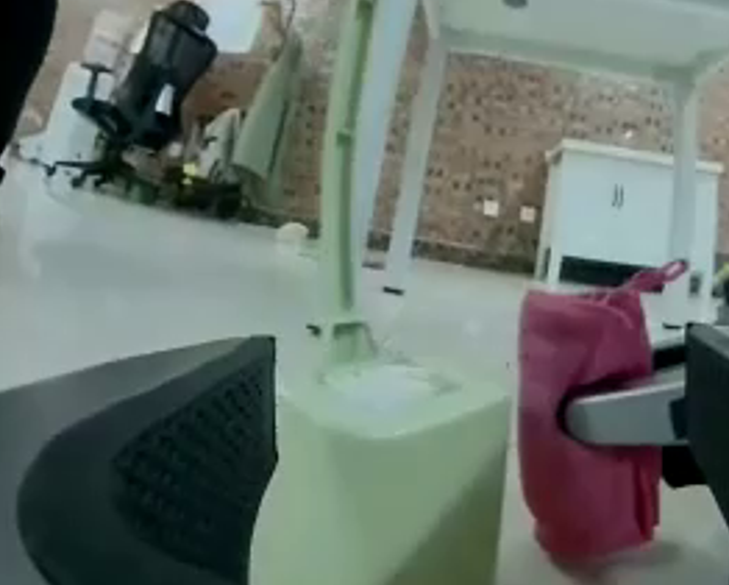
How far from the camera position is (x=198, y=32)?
83.10 inches

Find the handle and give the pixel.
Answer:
[349,57]

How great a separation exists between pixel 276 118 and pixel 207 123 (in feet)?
1.371

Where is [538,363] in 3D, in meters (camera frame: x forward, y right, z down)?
(0.213, 0.086, 0.040)

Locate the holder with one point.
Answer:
[371, 516]

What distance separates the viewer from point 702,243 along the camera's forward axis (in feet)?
6.660

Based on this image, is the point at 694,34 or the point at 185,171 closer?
the point at 694,34

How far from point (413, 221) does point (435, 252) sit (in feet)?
5.491

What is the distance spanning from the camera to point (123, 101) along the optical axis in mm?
2014

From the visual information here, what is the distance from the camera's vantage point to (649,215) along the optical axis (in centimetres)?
200.8

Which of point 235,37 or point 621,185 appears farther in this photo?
point 235,37

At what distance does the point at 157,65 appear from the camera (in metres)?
2.077

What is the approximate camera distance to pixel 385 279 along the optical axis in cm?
113.6

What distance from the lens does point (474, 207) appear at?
2651 mm

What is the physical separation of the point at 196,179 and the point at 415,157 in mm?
1787

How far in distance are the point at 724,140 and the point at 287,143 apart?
10.501ft

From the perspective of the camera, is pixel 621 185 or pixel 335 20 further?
pixel 335 20

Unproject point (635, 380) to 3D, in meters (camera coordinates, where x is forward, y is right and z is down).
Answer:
(0.190, 0.129, 0.052)

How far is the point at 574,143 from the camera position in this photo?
2044mm
